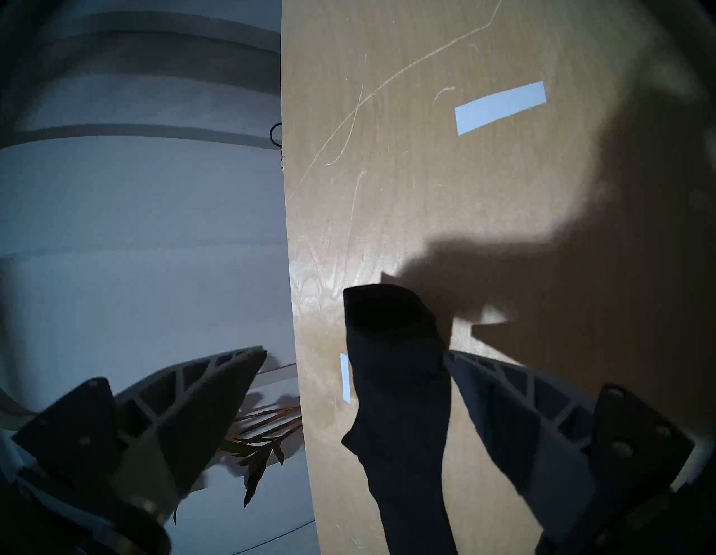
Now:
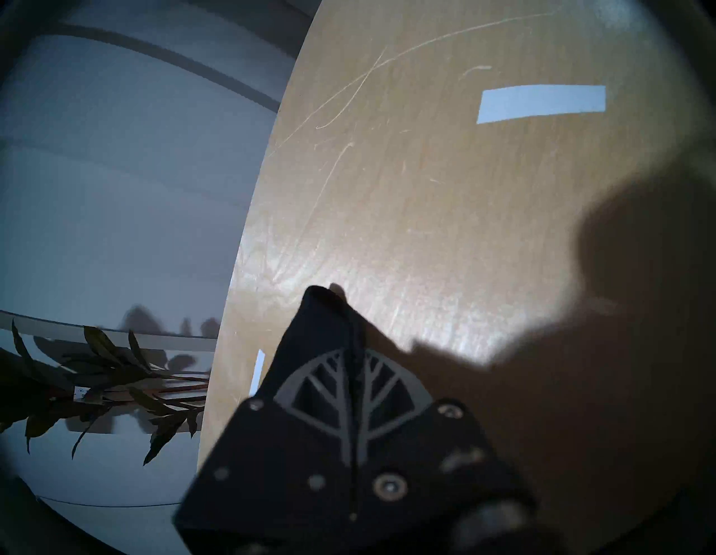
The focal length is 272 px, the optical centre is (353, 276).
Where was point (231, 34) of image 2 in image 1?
[192, 90]
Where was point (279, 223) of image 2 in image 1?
[322, 250]
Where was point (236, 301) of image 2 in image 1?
[304, 324]
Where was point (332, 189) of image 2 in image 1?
[360, 211]
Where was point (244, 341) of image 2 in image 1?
[324, 353]
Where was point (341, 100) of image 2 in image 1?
[340, 137]
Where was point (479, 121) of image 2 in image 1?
[459, 133]
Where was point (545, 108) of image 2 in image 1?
[503, 111]
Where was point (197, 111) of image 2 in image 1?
[189, 171]
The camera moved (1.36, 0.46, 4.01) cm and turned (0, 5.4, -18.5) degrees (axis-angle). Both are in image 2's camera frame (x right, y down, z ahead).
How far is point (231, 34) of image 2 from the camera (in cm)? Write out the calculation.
Same point in image 1: (192, 90)
Lens distortion: too large to triangulate
Estimated depth ≈ 123.9 cm
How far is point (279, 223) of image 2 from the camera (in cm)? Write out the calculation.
Same point in image 1: (322, 250)
Lens distortion: small
Without the rotation = (322, 250) rotated by (0, -5.4, 18.5) degrees = (306, 237)
Parallax in x = 306 − 279 = 27 px
Pixels from centre = 306 − 353 = -47 px
Depth = (focal length × move right − pixels from centre × move ahead) ÷ parallax = (272 × 1.36 − (-47) × 4.01) ÷ 27 = (369.92 − (-188.47)) ÷ 27 = 558.39 ÷ 27 = 20.7 cm
